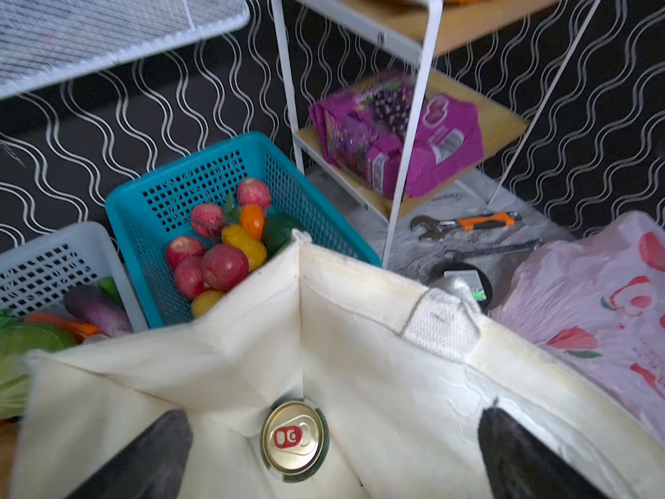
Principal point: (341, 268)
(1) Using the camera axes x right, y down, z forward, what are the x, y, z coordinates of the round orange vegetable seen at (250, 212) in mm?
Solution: (-135, -64, 487)
